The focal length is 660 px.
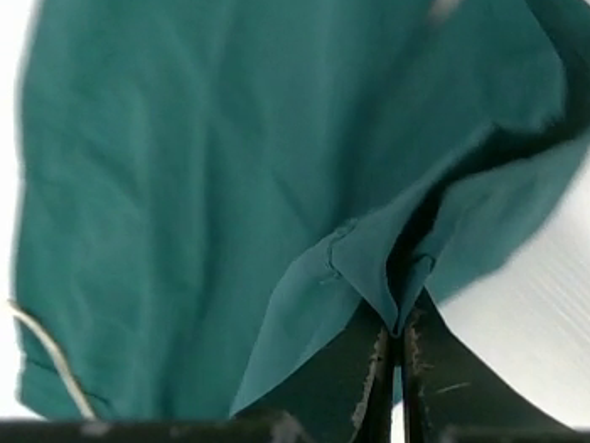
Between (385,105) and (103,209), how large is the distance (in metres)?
0.250

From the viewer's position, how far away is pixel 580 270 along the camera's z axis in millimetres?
348

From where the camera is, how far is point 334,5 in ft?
1.114

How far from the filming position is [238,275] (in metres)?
0.432

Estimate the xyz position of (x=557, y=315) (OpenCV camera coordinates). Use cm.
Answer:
(15.2, 5.3, 36.1)

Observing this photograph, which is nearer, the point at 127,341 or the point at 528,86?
the point at 528,86

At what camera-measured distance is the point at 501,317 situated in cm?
38.2

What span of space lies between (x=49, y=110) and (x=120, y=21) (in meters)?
0.107

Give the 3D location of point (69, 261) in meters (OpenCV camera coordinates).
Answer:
(-0.179, 0.030, 0.548)

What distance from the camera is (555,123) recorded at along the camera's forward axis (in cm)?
28.6

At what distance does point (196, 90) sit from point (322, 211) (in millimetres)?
112

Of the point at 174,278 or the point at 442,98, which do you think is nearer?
the point at 442,98

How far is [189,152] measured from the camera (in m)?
0.429

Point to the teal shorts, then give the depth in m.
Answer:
[223, 144], 0.411 m

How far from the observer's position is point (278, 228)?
0.402 meters

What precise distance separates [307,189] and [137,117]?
5.68 inches

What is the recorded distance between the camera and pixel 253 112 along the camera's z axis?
0.393 metres

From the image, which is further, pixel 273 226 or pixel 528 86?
pixel 273 226
